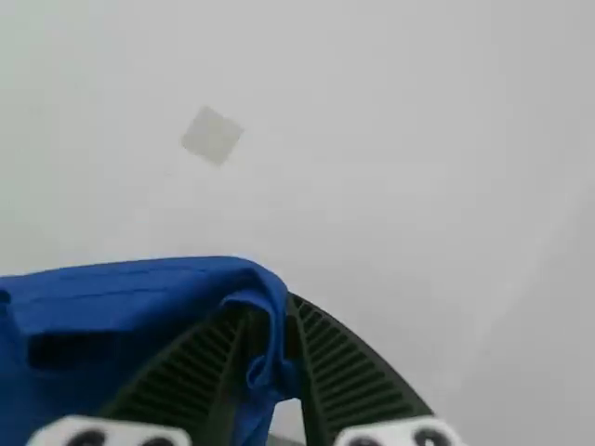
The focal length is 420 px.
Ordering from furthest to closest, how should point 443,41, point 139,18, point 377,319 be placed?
point 377,319
point 443,41
point 139,18

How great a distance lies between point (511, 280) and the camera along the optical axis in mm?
679

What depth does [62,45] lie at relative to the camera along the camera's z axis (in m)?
0.484

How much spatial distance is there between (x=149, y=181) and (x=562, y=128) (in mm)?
601

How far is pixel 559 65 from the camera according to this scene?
61.1cm

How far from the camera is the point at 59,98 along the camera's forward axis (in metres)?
0.494

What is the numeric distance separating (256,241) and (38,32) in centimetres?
35.2

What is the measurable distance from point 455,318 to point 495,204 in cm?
19.0

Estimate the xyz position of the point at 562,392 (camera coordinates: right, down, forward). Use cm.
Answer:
(37.0, 24.5, 60.7)

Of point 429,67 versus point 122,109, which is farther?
point 429,67

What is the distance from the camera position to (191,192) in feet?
1.801

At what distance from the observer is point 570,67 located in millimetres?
614

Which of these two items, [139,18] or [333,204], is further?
[333,204]

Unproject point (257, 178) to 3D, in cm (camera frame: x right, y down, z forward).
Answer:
(-6.6, -6.0, 56.3)

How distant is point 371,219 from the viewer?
0.607 meters

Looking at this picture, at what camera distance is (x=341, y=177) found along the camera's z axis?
58.5 centimetres

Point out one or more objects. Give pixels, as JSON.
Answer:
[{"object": "blue shirt", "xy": [140, 308]}]

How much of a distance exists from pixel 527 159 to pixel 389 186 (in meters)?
0.222
